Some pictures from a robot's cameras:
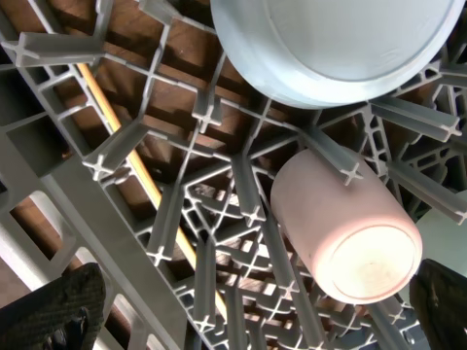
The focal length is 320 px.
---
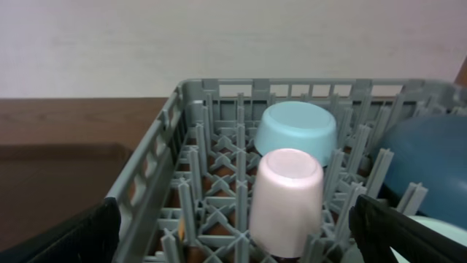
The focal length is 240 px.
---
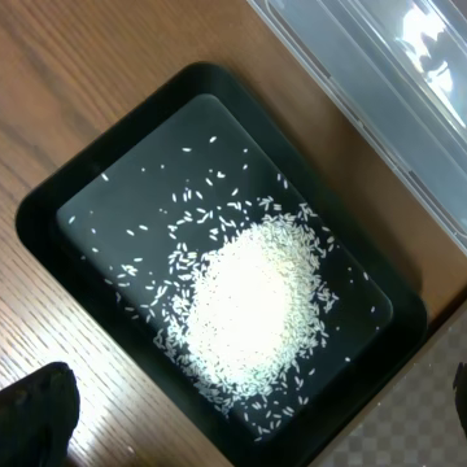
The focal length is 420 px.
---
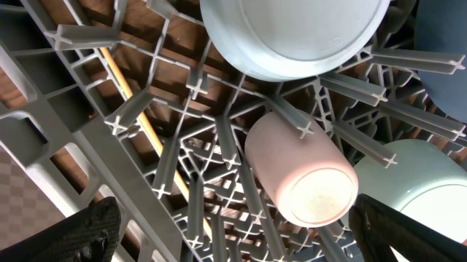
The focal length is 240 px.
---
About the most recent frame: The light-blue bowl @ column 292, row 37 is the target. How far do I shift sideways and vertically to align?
Right: 0.034 m, then up: 0.064 m
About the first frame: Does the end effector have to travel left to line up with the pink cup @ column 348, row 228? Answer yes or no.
No
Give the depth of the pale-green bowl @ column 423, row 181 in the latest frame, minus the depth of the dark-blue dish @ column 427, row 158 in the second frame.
-0.056 m
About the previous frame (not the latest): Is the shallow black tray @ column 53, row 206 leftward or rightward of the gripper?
Left
